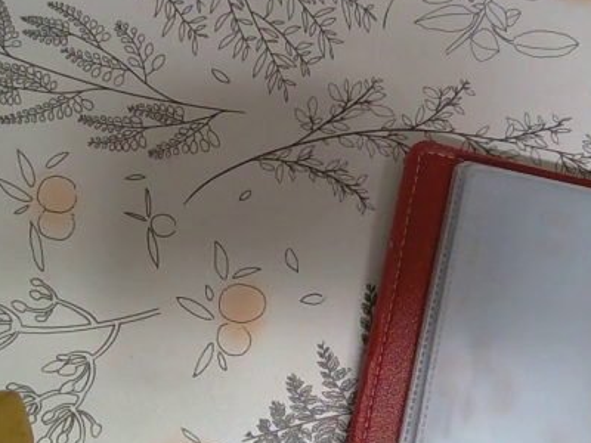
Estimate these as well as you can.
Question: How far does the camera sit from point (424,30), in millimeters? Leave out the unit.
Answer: 165

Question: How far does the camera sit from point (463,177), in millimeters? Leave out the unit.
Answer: 157

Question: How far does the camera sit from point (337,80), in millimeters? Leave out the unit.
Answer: 163

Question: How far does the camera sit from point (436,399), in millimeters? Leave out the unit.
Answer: 159

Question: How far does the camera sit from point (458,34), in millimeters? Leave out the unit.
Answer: 166

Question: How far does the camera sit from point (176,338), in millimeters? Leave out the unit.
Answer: 158

